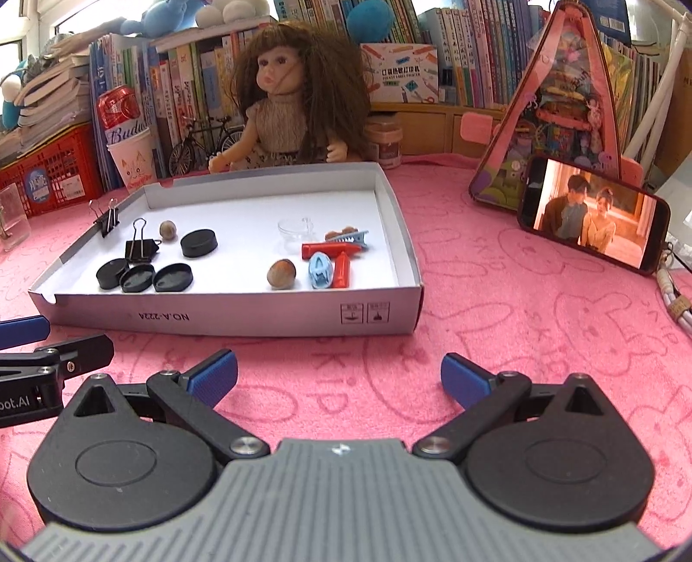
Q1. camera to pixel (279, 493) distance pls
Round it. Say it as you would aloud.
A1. Four centimetres.

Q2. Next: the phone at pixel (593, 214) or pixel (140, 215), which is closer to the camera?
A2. The phone at pixel (593, 214).

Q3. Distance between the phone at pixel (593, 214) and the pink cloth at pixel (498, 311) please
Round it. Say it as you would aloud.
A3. Seventeen centimetres.

